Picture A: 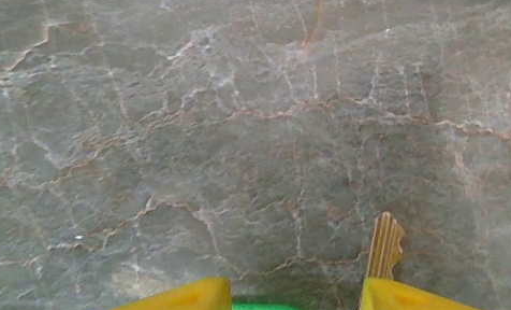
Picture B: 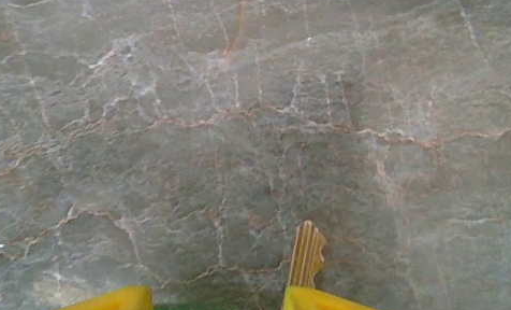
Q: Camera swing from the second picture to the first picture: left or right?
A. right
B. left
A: B
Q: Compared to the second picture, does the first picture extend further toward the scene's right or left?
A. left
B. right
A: A
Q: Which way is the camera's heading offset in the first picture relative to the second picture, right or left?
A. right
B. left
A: B
